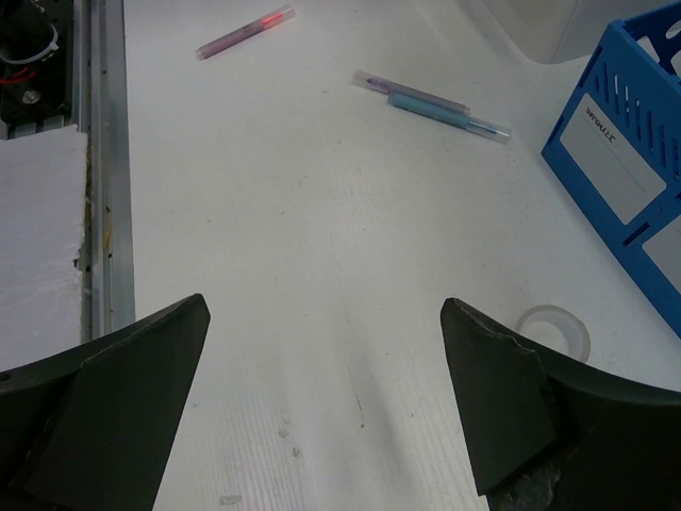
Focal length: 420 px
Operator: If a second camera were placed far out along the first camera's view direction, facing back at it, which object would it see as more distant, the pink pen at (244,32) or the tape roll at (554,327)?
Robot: the tape roll
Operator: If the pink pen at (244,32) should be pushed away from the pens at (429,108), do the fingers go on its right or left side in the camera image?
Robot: right
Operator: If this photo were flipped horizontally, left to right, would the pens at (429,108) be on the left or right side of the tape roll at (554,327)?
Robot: right
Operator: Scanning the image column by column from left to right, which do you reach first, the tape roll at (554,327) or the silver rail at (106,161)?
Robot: the silver rail
